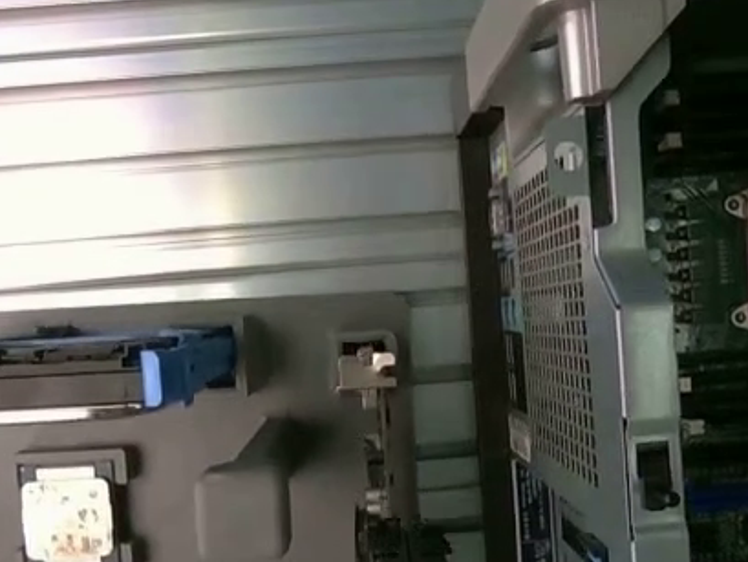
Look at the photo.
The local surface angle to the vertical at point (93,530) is 88 deg.
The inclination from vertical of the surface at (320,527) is 89 deg.
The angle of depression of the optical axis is 87 deg.
